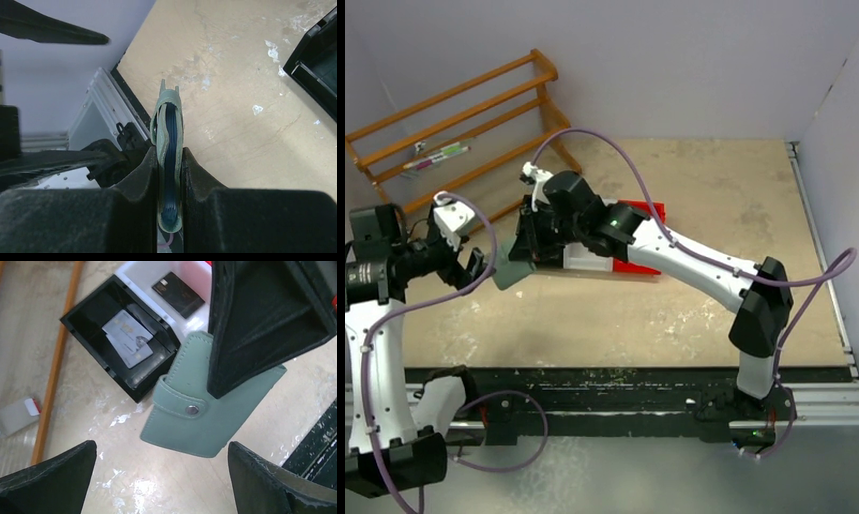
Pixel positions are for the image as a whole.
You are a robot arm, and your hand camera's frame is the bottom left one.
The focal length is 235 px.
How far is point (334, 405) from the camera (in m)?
0.405
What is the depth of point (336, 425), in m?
0.398
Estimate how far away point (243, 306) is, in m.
0.125
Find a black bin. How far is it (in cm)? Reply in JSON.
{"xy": [83, 326], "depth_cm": 41.4}
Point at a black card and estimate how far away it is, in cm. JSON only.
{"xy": [178, 294], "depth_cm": 45.6}
